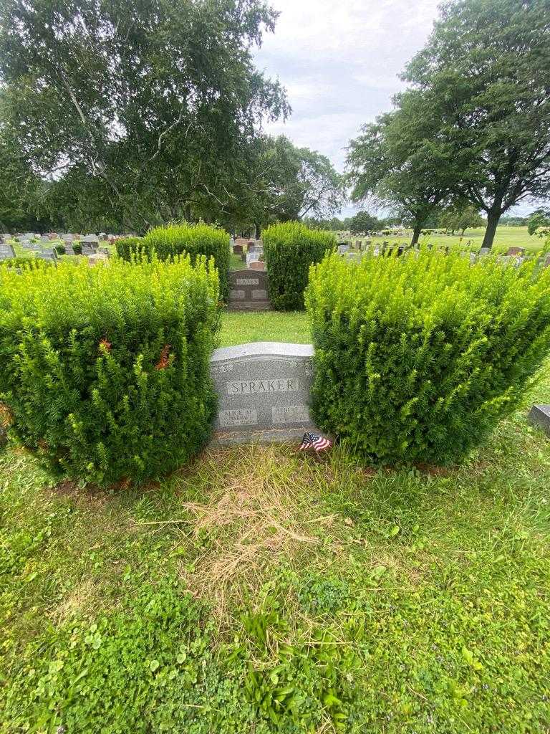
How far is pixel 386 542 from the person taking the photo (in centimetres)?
228

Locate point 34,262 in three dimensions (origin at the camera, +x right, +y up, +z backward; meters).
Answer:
(-2.05, 0.89, -2.73)

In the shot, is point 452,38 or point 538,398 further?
point 452,38

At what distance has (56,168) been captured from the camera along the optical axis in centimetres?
1588

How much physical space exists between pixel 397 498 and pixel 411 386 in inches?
36.5

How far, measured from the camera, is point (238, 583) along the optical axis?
2.01 meters

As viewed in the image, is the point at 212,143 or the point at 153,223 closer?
the point at 212,143

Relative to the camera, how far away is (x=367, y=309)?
226 centimetres

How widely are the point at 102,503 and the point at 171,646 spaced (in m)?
1.20

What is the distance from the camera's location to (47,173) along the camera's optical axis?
15883 mm

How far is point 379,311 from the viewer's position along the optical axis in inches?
87.3

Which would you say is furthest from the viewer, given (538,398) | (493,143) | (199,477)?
(493,143)

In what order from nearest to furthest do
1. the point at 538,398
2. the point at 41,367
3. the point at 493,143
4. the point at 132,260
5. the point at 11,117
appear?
the point at 41,367, the point at 132,260, the point at 538,398, the point at 11,117, the point at 493,143

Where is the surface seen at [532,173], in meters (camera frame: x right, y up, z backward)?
(14.94, 11.20, -18.64)

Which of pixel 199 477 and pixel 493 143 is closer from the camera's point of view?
pixel 199 477

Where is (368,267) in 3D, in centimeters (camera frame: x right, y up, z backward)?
(89, 95, -307)

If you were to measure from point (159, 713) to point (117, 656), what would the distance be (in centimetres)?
35

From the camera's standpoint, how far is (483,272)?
8.72 ft

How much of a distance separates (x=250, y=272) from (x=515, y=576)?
812cm

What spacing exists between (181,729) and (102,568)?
39.3 inches

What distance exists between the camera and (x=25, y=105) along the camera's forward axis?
46.0 ft

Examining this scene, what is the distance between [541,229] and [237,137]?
901 inches

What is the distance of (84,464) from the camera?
7.48ft
